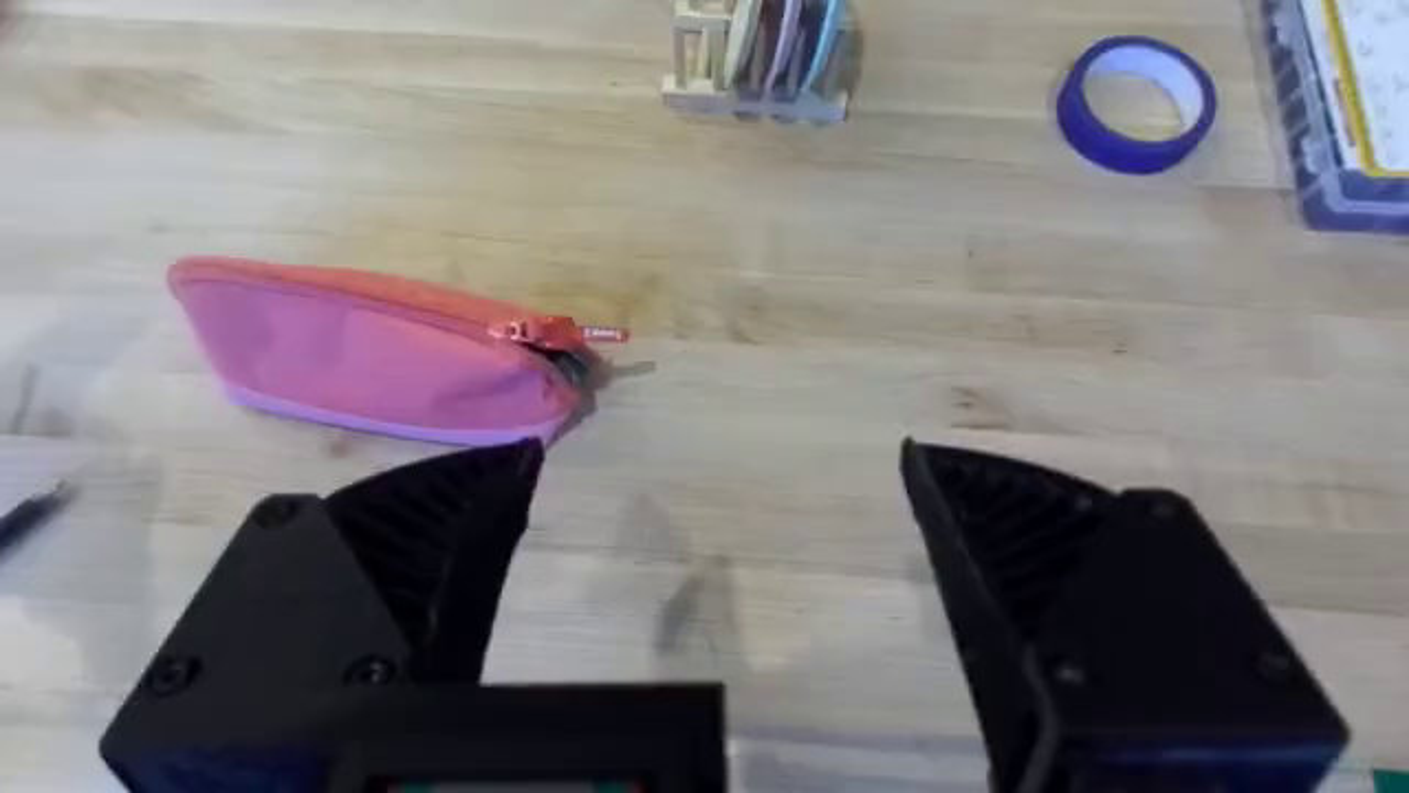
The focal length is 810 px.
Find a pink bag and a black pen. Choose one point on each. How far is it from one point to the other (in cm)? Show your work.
Pink bag: pixel (364, 351), depth: about 43.3 cm
Black pen: pixel (40, 505), depth: about 47.0 cm
Difference across the image: about 22.4 cm
Depth difference = 47.0 - 43.3 = 3.7 cm
Straight-line distance = sqrt(difference across the image^2 + depth difference^2) = sqrt(22.4^2 + 3.7^2) = 22.7 cm
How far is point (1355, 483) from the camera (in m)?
0.47
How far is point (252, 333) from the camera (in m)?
0.44
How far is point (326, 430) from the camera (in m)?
0.49
